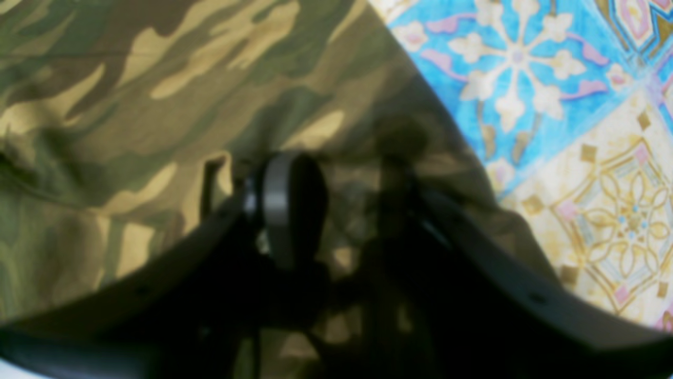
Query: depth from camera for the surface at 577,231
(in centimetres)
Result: 10.8 centimetres from the camera.
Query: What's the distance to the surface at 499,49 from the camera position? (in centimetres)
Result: Roughly 11.1 centimetres from the viewpoint.
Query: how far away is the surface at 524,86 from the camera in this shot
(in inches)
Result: Looks like 4.4 inches.
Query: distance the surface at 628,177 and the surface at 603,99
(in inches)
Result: approx 1.2 inches
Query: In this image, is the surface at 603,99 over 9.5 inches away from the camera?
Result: no
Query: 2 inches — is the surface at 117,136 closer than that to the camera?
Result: no
